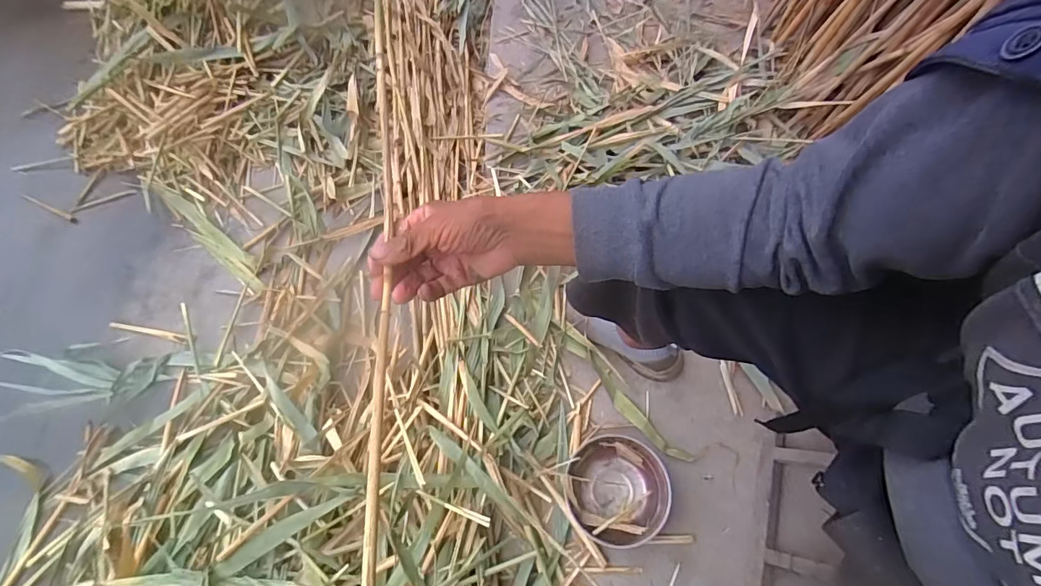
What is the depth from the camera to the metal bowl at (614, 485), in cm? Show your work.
Edge pixels: (620, 435), (620, 549)
True size across the line of sight ≈ 18.5 cm
Apparent size = 549 − 435 = 114 px
Focal length ≈ 480 px
Depth = focal length × true size / apparent size = 480 × 18.5 / 114 = 77.9 cm
